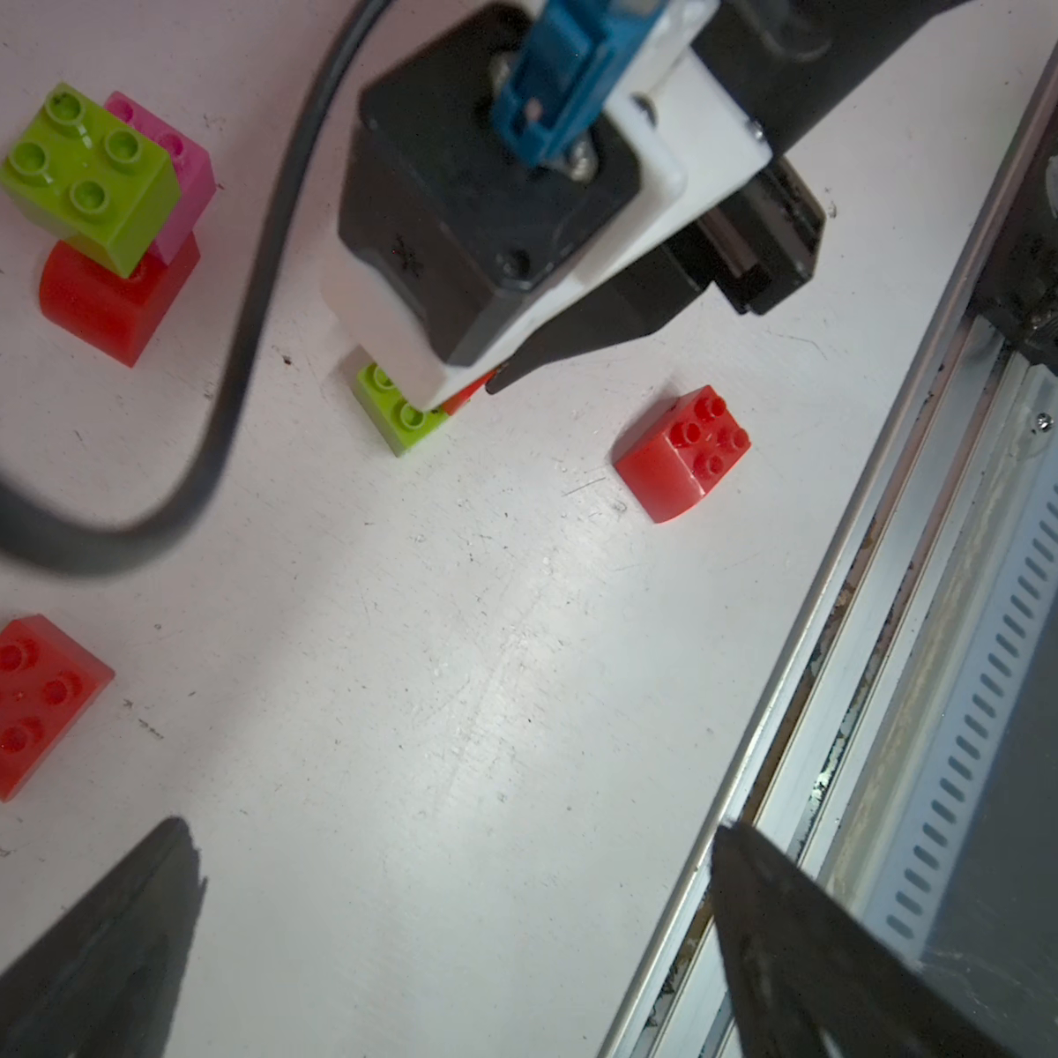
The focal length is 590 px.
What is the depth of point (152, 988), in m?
0.08
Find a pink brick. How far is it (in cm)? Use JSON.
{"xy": [194, 170], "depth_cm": 18.5}
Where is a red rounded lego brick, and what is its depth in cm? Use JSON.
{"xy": [112, 310], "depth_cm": 19.5}
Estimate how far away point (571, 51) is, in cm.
6.8
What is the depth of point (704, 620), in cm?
26.2
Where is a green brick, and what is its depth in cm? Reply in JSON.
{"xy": [88, 178], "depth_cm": 15.7}
